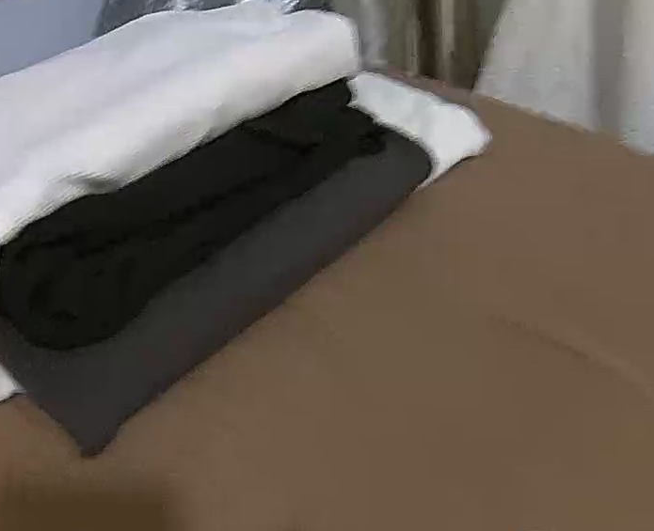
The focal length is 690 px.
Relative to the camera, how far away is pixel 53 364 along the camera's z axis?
411 millimetres

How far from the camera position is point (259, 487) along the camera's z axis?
0.37 metres

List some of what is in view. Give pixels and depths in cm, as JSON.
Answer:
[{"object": "brown table", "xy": [549, 394], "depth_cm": 41.6}]

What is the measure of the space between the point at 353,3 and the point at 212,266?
3.049ft

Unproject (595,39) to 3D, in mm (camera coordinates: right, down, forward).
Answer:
(365, -326, 893)

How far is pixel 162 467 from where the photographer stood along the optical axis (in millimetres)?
382

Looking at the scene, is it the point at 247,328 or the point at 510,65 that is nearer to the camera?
the point at 247,328

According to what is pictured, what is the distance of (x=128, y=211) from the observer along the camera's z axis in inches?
16.98

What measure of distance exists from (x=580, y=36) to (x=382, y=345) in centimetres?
66.5

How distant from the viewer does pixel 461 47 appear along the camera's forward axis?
4.397ft

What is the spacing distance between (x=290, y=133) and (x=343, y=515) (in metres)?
0.28

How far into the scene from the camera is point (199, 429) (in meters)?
0.41

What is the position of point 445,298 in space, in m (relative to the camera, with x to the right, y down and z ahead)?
(0.085, 0.022, 0.502)

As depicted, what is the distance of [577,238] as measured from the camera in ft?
1.85

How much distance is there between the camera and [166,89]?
46.6 cm

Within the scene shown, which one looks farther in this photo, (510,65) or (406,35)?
(406,35)

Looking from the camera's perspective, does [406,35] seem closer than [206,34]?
No

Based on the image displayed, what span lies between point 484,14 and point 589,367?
1.12 m
